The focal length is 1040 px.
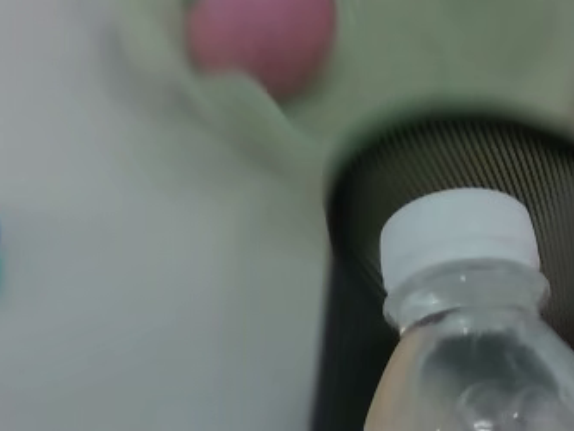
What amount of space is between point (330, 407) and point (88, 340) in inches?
3.86

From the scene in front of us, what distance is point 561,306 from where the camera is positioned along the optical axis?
26.3 centimetres

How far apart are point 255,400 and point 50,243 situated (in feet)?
0.339

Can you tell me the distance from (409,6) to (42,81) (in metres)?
0.173

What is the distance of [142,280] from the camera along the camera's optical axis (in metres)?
0.380

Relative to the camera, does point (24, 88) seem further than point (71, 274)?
Yes

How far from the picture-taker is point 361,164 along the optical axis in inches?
11.20

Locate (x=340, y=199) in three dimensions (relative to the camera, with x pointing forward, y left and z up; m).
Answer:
(0.275, -0.014, 0.004)

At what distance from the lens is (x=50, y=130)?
43.3cm

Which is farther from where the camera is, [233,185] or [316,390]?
[233,185]

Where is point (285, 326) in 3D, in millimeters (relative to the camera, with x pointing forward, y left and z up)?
(368, 1, -39)

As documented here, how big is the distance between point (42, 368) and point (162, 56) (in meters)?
0.130

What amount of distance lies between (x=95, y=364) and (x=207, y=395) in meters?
0.040

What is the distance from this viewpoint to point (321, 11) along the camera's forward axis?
431mm

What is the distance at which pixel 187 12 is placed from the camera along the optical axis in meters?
0.434

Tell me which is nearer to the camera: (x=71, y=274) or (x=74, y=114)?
(x=71, y=274)

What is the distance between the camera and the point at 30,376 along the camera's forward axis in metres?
0.348

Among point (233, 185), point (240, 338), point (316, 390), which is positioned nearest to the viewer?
point (316, 390)

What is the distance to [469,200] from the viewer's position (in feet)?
0.737

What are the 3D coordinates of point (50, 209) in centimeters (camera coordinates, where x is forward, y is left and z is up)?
(40.2, 9.1, 0.2)

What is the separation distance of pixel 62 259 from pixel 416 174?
0.154m

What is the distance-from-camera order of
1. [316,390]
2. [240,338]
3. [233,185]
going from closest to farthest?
[316,390] < [240,338] < [233,185]

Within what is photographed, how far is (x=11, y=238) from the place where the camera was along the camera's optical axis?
0.390 m
